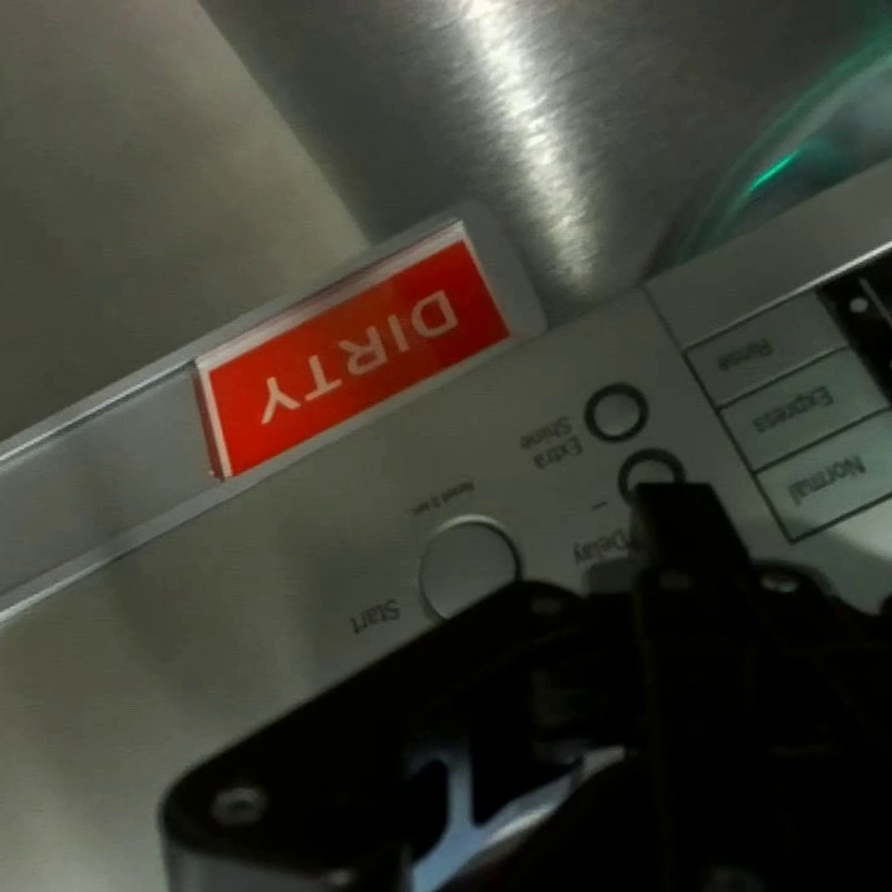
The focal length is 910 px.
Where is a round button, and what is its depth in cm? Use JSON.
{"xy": [468, 555], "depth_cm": 18.5}
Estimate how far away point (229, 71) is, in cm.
30.4
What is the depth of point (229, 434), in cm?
22.3
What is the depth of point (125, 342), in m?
0.256
